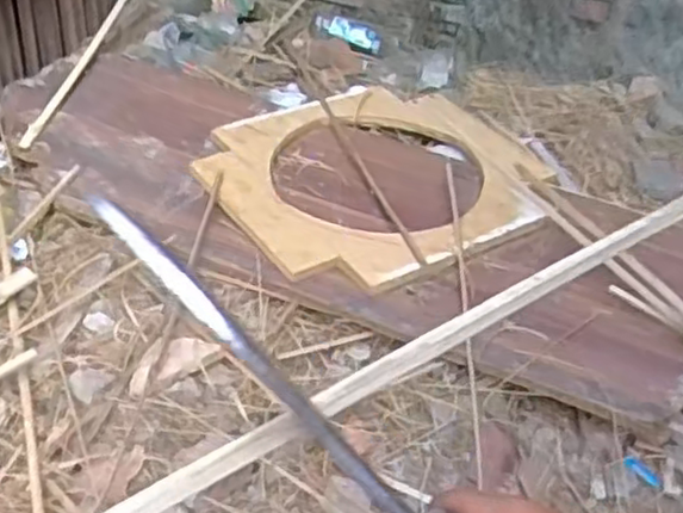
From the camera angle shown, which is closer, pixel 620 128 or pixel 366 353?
pixel 366 353

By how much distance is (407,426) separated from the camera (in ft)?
3.33

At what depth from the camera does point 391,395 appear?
103.9 centimetres

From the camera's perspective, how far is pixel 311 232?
3.885 ft

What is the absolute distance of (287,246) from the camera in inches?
45.58

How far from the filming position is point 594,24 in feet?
5.28

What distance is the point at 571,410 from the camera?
1.04m

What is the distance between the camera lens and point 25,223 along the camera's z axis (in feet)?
3.90

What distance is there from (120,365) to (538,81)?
101.4cm

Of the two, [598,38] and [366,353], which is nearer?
[366,353]

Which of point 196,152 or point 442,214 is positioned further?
point 196,152

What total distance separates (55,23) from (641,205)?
1076 mm

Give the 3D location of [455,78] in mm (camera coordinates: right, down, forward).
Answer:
(216, -337, 1596)

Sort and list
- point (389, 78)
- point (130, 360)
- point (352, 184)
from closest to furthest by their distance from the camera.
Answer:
1. point (130, 360)
2. point (352, 184)
3. point (389, 78)

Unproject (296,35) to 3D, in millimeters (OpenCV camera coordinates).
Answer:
(-91, -445, 1694)

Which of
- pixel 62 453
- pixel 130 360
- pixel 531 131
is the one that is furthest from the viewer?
pixel 531 131

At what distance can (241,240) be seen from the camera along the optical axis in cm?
116.4

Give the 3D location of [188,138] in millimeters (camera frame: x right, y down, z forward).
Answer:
(-250, -193, 1377)

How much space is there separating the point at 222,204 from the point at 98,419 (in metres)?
0.37

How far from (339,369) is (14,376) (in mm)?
395

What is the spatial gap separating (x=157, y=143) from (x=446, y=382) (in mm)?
625

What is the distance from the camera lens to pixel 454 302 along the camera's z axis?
109.8cm

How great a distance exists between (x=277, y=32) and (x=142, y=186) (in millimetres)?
568
